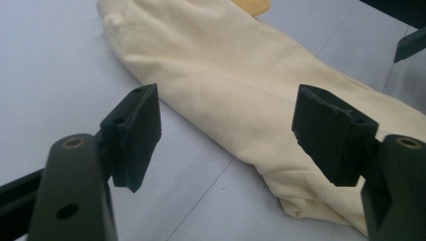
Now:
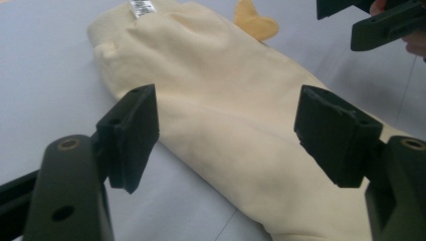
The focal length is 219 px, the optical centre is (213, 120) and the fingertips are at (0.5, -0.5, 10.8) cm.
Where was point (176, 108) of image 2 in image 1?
[178, 69]
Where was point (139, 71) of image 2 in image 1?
[144, 38]
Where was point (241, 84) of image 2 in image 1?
[237, 54]
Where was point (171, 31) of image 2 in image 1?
[172, 3]
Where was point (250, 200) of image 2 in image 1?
[244, 145]
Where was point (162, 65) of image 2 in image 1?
[165, 33]
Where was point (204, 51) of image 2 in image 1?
[202, 22]
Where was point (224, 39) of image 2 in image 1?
[221, 12]
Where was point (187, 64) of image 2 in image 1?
[187, 33]
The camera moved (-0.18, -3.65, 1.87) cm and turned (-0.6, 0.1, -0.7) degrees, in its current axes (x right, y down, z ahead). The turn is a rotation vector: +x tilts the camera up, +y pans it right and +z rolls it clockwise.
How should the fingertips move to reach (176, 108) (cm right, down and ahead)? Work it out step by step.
Match in image 1: (178, 69)
Lens distortion: small
Corrected for the turn = (178, 69) rotated by (0.6, -0.1, 0.7) degrees = (178, 66)
Parallax in y = 66 - 108 = -42 px
Pixels from centre = 66 - 120 = -54 px
Depth = (focal length · move down - pixels from centre · move ahead) / parallax = (219 · (-3.65) - (-54) · 1.87) / (-42) = (-799.35 - (-100.98)) / (-42) = -698.37 / (-42) = 16.6 cm
Right of the camera = (x - centre x) · depth / focal length = (176 - 213) · 16.6 / 219 = -2.8 cm
Down from the camera = (y - centre y) · depth / focal length = (108 - 120) · 16.6 / 219 = -0.9 cm
Offset = (right, down, depth) - fingertips = (-2.8, -0.9, 16.6) - (0.5, -0.5, 10.8) = (-3.3, -0.4, 5.8) cm
Between the fingers? no
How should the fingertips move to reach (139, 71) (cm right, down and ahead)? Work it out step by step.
Match in image 1: (144, 38)
Lens distortion: small
Corrected for the turn = (144, 38) rotated by (0.6, -0.1, 0.7) degrees = (144, 34)
Parallax in y = 34 - 71 = -37 px
Pixels from centre = 34 - 120 = -86 px
Depth = (focal length · move down - pixels from centre · move ahead) / parallax = (219 · (-3.65) - (-86) · 1.87) / (-37) = (-799.35 - (-160.82)) / (-37) = -638.53 / (-37) = 17.3 cm
Right of the camera = (x - centre x) · depth / focal length = (139 - 213) · 17.3 / 219 = -5.8 cm
Down from the camera = (y - centre y) · depth / focal length = (71 - 120) · 17.3 / 219 = -3.9 cm
Offset = (right, down, depth) - fingertips = (-5.8, -3.9, 17.3) - (0.5, -0.5, 10.8) = (-6.3, -3.4, 6.5) cm
Between the fingers? no
